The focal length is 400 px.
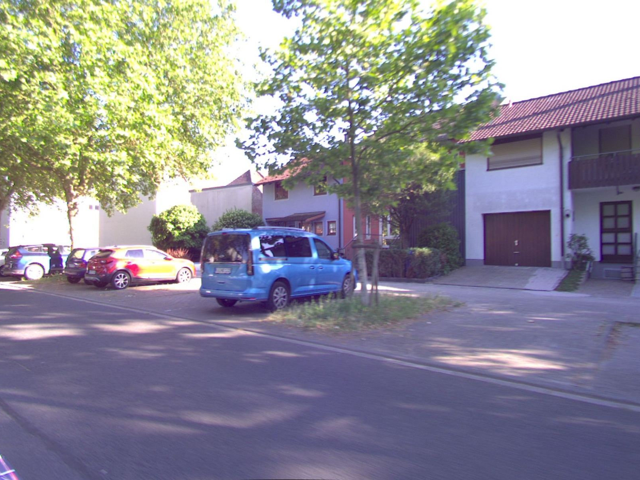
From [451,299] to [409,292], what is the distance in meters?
2.42

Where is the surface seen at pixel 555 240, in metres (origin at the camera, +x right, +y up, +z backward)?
(8.72, -0.02, -15.52)

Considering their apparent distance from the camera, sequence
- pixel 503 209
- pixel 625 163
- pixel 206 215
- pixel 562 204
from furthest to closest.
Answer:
pixel 206 215 > pixel 503 209 > pixel 562 204 > pixel 625 163

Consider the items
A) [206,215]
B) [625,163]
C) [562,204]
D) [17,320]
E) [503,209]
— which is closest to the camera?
[17,320]

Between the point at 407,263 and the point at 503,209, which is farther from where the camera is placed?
the point at 503,209

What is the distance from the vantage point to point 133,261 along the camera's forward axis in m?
13.7

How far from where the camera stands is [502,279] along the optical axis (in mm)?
14364

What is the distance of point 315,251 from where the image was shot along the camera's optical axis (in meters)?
9.76

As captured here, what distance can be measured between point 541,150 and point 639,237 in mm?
4433

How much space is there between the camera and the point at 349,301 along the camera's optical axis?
29.0 feet

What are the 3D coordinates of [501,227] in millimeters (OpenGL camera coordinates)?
(7377, 522, -16970)

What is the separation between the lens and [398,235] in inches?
767

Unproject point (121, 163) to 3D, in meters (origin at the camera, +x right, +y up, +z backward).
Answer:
(-6.35, 2.38, -12.31)

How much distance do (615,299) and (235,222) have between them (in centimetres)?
2173

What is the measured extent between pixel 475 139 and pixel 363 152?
7.09 feet

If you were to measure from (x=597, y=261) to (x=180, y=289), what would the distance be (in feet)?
50.6

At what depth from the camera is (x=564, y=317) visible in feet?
26.3

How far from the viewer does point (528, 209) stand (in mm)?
16058

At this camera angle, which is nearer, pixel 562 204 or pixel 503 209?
pixel 562 204

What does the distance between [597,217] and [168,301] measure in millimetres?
15644

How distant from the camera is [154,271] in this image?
14.3 m

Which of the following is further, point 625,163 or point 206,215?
point 206,215

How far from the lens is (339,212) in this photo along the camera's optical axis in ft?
80.0
